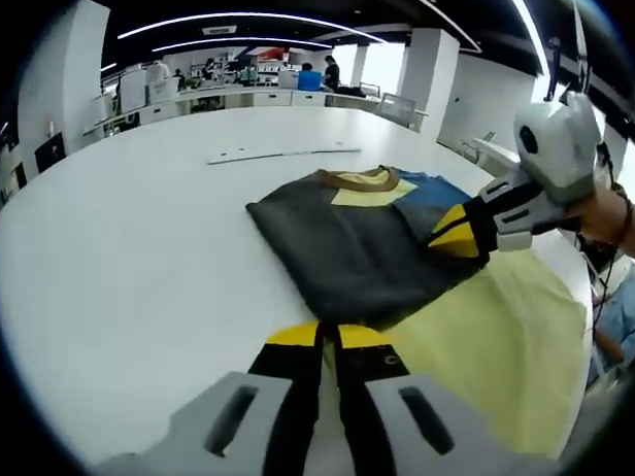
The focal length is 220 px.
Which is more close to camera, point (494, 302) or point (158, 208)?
point (494, 302)
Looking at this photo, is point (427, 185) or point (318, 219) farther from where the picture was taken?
point (427, 185)
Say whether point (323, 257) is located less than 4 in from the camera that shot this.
no
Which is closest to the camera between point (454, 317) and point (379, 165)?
point (454, 317)
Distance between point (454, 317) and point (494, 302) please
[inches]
roughly 2.3 in
